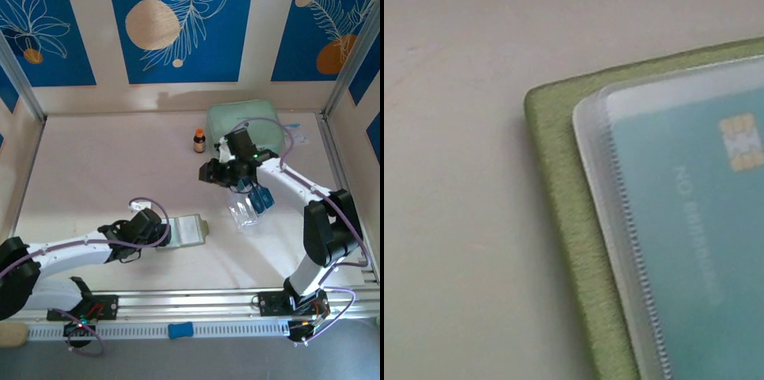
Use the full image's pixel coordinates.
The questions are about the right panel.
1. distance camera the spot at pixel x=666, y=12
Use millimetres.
135 millimetres
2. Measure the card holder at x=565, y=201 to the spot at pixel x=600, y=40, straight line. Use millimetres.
39 millimetres
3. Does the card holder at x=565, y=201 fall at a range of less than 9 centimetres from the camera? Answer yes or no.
No
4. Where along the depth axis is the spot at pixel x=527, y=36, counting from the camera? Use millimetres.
128 millimetres
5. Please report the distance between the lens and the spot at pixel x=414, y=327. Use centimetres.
12.1 centimetres
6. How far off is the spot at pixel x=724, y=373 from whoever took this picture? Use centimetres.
11.6 centimetres
